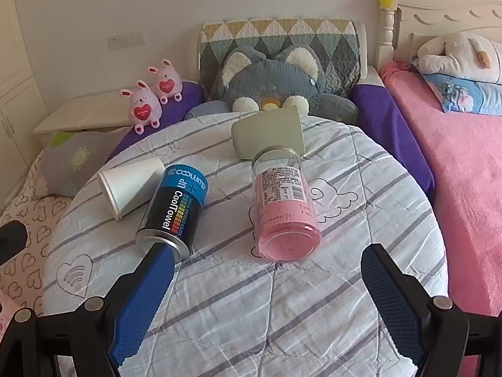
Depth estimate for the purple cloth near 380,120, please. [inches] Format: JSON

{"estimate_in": 31.2}

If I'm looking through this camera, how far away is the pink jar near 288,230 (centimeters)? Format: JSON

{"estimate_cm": 26.4}

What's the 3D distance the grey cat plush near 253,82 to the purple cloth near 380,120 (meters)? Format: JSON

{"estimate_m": 0.473}

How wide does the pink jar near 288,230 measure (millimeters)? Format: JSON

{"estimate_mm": 60}

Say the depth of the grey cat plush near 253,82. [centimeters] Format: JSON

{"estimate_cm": 97.9}

